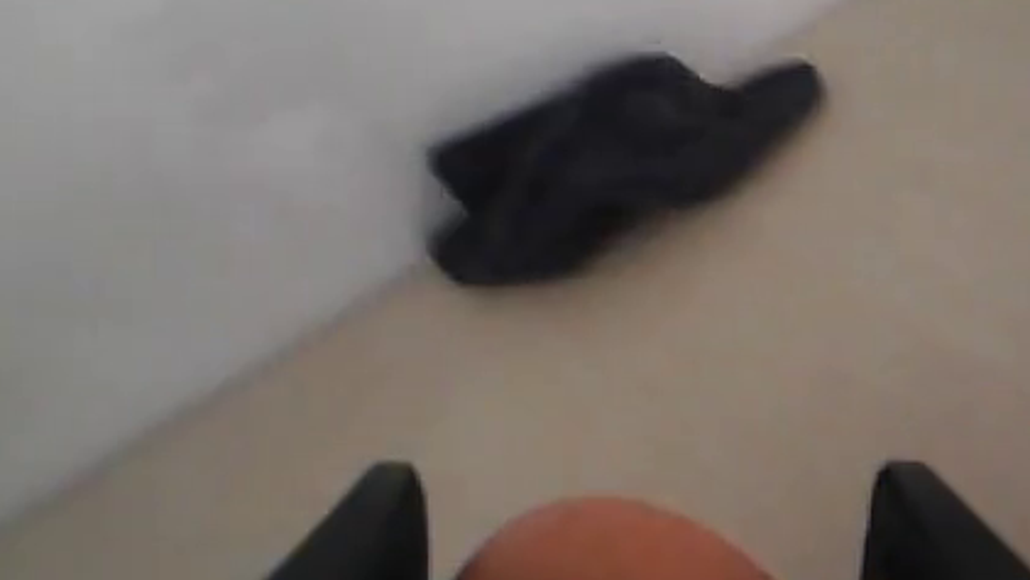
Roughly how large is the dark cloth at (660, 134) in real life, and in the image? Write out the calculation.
True span ≈ 22.2 cm
Edge pixels: (427, 245), (809, 64)
Apparent span = sqrt((809 - 427)^2 + (245 - 64)^2) = 423 px
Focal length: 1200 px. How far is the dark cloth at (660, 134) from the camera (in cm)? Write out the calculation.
Distance from the camera = focal length * true span / apparent span = 1200 * 22.2 / 423 = 63.0 cm
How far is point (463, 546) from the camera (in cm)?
44.2
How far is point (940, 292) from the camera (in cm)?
44.8
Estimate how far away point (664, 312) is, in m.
0.518
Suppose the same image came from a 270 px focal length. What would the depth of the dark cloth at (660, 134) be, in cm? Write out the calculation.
Distance from the camera = focal length * true span / apparent span = 270 * 22.2 / 423 = 14.2 cm
